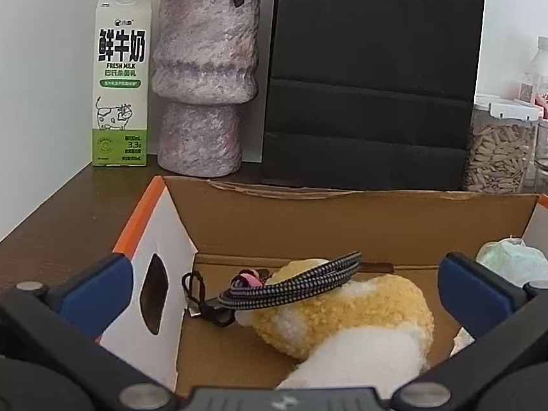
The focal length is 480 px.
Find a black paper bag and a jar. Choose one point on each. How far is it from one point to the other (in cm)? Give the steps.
Black paper bag: pixel (377, 15), depth ≈ 54.9 cm
Jar: pixel (502, 136), depth ≈ 58.3 cm
Difference across the image ≈ 22.5 cm
Depth difference = 58.3 - 54.9 = 3.4 cm
Distance = √(difference across the image² + depth difference²) = √(22.5² + 3.4²) = 22.8 cm
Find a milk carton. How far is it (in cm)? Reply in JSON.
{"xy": [124, 9], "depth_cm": 55.0}
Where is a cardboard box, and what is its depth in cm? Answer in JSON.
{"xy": [217, 229], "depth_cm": 36.4}
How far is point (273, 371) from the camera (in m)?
0.248
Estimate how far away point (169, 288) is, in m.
0.278
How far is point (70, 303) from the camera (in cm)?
9.8
